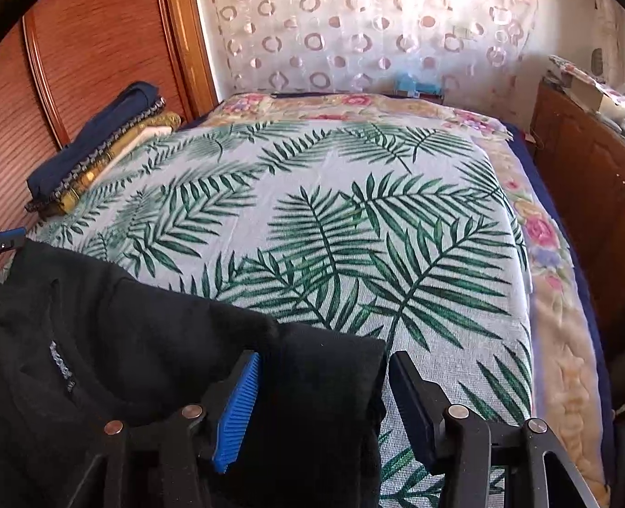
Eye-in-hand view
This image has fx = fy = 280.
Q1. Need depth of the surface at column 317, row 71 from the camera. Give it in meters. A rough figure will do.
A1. 1.7 meters

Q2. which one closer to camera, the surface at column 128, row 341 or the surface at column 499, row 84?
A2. The surface at column 128, row 341

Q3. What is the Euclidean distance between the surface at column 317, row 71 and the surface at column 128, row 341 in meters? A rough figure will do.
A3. 2.1 meters

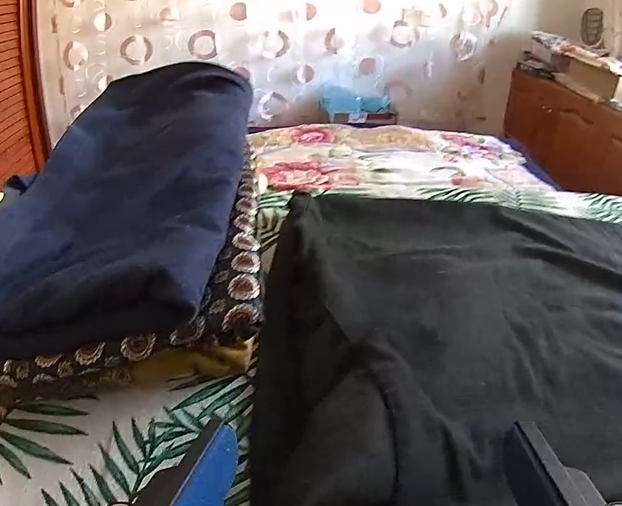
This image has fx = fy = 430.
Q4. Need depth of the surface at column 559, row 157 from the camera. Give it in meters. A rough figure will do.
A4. 1.7 meters

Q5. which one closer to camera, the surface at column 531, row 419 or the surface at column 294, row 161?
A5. The surface at column 531, row 419

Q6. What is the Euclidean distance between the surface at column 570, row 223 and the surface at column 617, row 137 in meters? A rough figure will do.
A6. 1.4 meters

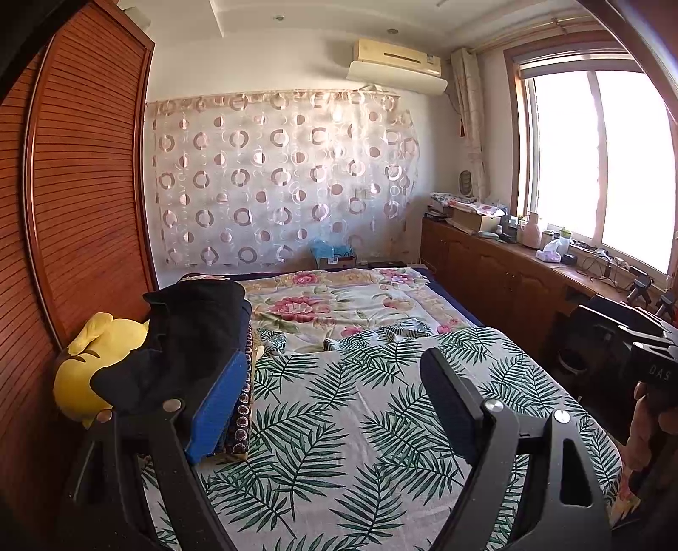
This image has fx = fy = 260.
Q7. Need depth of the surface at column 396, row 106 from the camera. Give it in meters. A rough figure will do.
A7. 1.8 meters

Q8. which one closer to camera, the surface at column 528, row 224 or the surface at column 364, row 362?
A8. The surface at column 364, row 362

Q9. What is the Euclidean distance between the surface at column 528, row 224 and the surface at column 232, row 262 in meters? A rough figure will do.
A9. 2.2 meters

